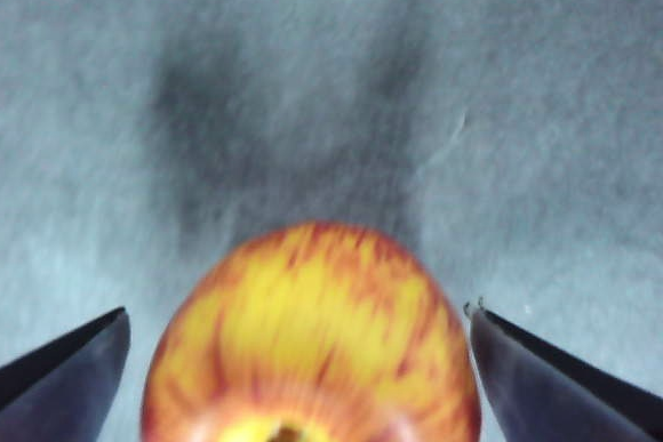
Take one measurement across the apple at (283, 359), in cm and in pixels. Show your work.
Actual span ≈ 6.4 cm
Edge pixels: (153, 359), (468, 359)
Span in the image = 468 - 153 = 315 px
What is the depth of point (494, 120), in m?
0.141
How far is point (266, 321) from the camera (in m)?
0.096
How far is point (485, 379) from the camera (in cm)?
12.6
